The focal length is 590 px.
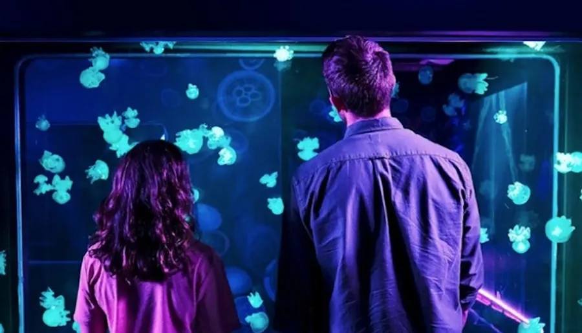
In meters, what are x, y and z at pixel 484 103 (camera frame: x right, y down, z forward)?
(0.94, -0.30, 2.86)

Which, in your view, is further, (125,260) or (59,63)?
(59,63)

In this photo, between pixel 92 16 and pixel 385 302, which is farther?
pixel 92 16

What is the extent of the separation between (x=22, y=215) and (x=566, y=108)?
8.68 ft

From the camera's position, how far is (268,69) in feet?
9.29

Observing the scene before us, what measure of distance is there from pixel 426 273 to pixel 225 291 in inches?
27.8

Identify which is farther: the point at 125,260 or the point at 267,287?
the point at 267,287

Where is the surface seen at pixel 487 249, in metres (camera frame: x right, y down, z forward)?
(0.96, 0.41, 2.87)

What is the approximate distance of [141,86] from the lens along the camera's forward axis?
2855 millimetres

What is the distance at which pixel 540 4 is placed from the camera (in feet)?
8.75

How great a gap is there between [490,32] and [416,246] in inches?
51.5

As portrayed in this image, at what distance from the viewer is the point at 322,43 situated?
2.68 m

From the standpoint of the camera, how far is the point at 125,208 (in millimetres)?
1940

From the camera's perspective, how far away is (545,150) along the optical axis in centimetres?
283

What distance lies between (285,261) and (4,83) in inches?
70.5

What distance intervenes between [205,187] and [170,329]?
104 cm

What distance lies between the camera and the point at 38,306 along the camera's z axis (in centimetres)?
284

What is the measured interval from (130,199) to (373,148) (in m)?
0.82

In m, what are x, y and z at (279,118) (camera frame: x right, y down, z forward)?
(-0.06, -0.23, 2.86)

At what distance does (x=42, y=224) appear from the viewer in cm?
284

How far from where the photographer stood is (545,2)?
2.66 m
